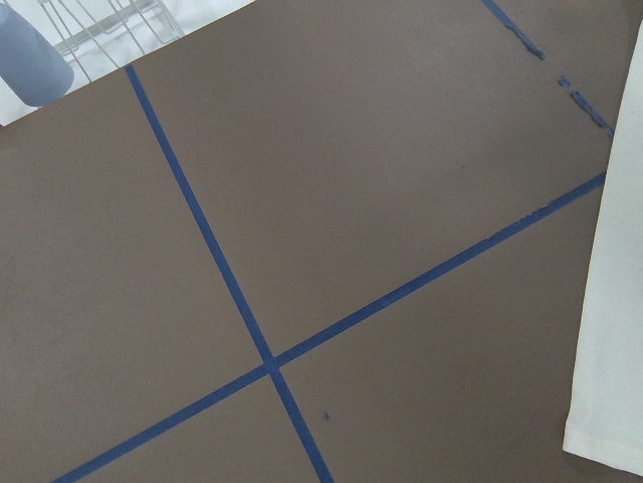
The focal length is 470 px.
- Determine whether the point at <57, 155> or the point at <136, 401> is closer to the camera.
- The nearer one is the point at <136, 401>.
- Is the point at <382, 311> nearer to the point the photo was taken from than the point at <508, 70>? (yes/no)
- Yes.
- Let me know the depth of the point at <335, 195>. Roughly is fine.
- 47 centimeters, roughly.
